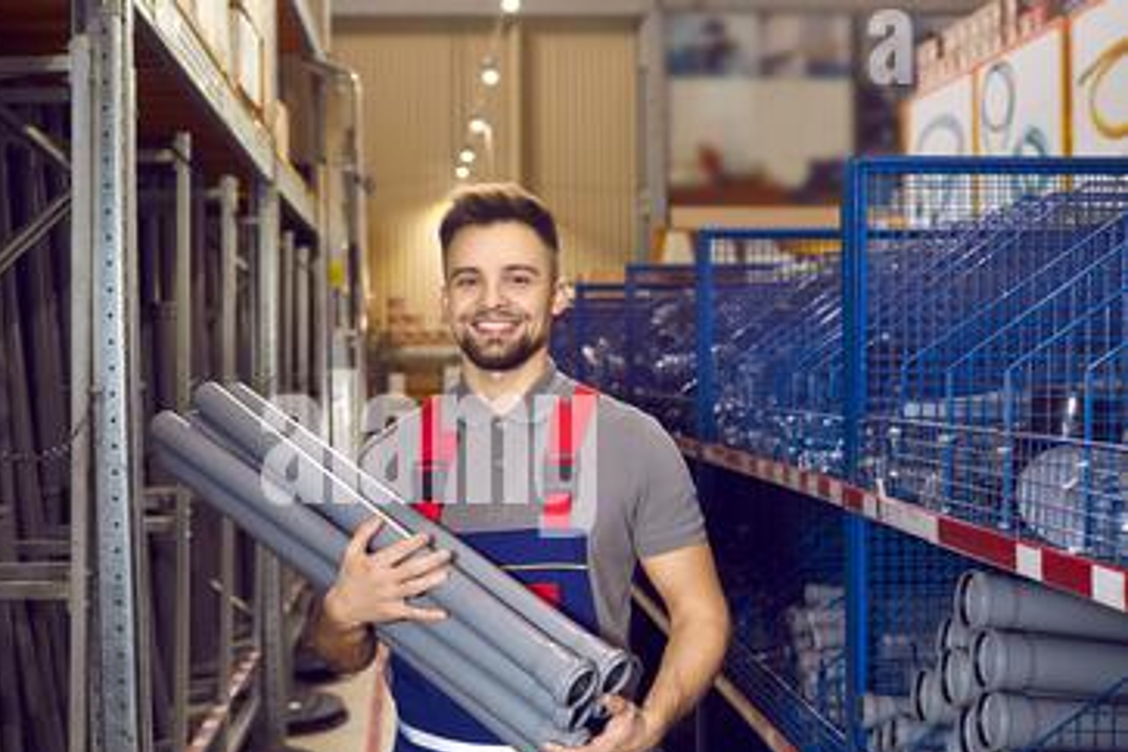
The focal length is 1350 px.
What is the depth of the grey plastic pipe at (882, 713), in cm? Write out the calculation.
Endpoints: (861, 706), (908, 706)
Actual size ≈ 11.2 cm
Size in the image = 908 − 861 = 47 px
Depth = focal length × actual size ÷ size in the image = 1350 × 11.2 ÷ 47 = 321.7 cm
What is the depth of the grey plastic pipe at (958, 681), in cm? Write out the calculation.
Endpoints: (951, 651), (966, 705)
Actual size ≈ 12.0 cm
Size in the image = √((966 − 951)² + (705 − 651)²) = 56 px
Depth = focal length × actual size ÷ size in the image = 1350 × 12.0 ÷ 56 = 289.3 cm
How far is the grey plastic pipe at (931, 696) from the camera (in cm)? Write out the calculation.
Endpoints: (920, 671), (945, 724)
Actual size ≈ 13.4 cm
Size in the image = √((945 − 920)² + (724 − 671)²) = 59 px
Depth = focal length × actual size ÷ size in the image = 1350 × 13.4 ÷ 59 = 306.6 cm
